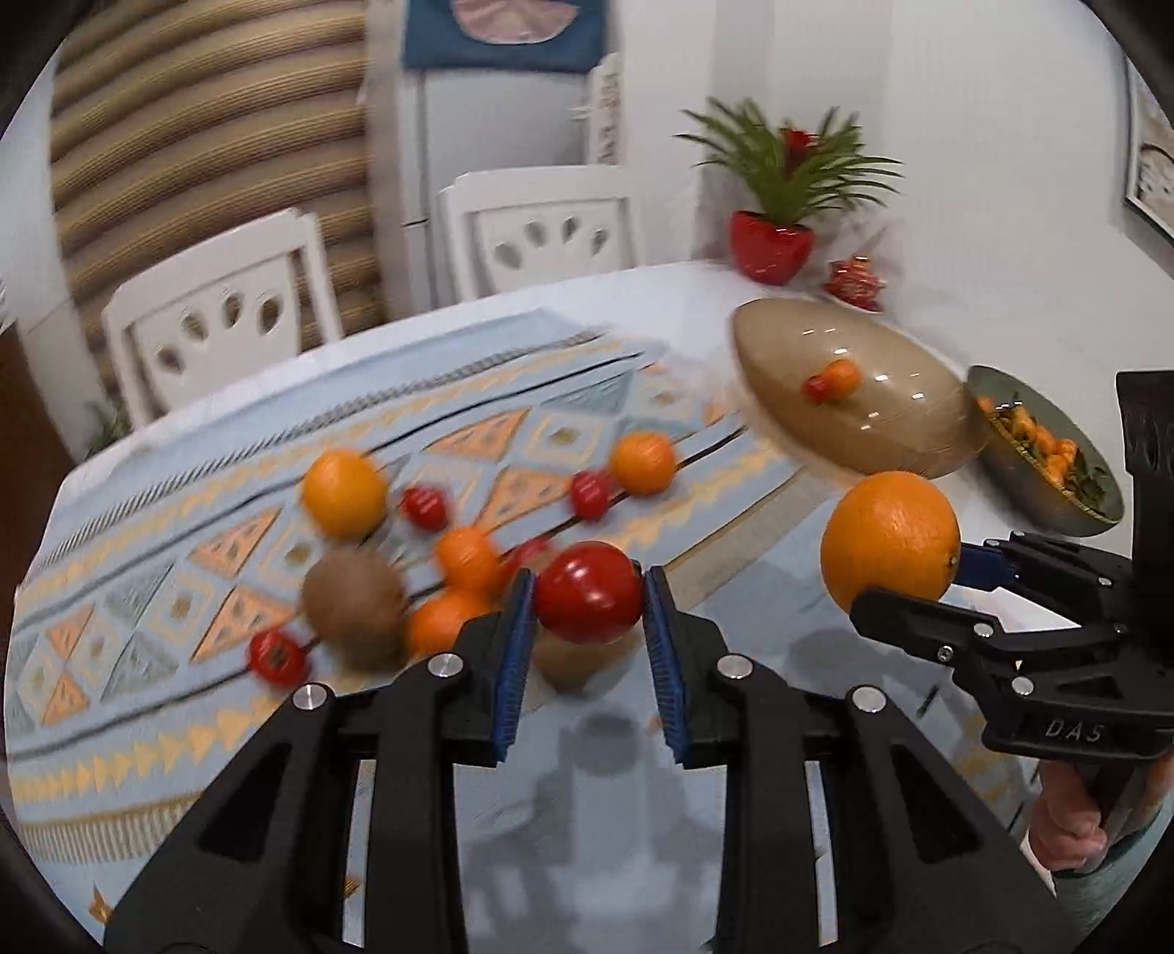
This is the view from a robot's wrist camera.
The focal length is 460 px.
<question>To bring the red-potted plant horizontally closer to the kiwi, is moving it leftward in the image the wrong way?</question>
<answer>no</answer>
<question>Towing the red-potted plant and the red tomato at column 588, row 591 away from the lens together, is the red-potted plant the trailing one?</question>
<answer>no</answer>
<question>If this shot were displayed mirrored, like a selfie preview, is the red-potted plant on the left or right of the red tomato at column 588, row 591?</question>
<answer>left</answer>
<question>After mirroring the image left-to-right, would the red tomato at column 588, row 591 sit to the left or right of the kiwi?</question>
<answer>left</answer>
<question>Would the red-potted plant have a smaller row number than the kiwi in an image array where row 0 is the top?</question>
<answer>yes</answer>
